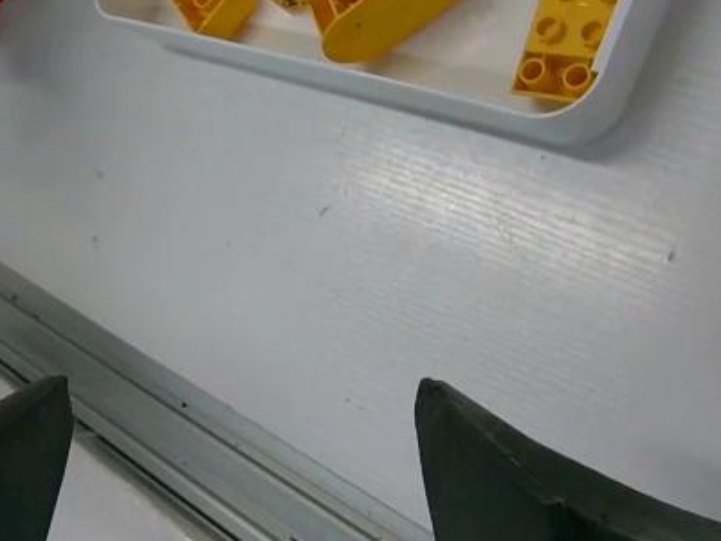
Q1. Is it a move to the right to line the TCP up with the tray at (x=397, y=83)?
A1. Yes.

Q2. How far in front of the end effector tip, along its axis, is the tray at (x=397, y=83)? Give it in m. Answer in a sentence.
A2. The forward offset of the tray at (x=397, y=83) from the gripper's fingertips along the gripper's axis is 0.16 m.

